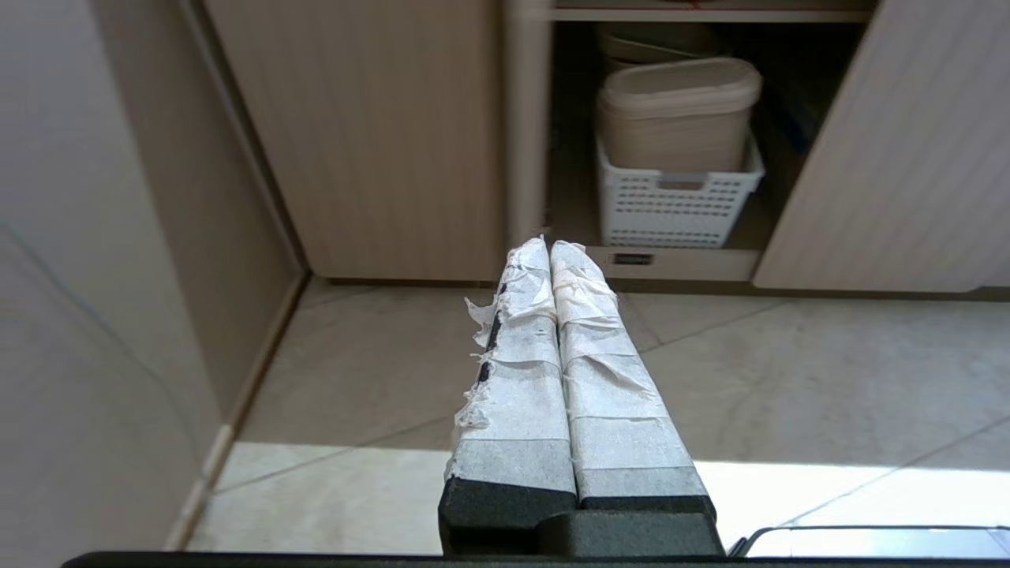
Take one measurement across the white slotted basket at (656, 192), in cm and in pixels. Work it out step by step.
Physical span ~ 25.0 cm
Edges: (600, 193), (752, 192)
Span in pixels = sqrt((752 - 600)**2 + (193 - 192)**2) = 152 px
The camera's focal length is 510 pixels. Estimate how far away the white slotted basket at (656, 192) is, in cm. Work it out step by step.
Depth = focal length * physical span / span in pixels = 510 * 25.0 / 152 = 83.9 cm
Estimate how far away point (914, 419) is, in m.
0.809
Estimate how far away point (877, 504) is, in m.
0.719
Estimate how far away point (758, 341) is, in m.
0.929
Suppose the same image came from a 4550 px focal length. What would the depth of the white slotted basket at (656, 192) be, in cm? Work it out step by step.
Depth = focal length * physical span / span in pixels = 4550 * 25.0 / 152 = 748.4 cm
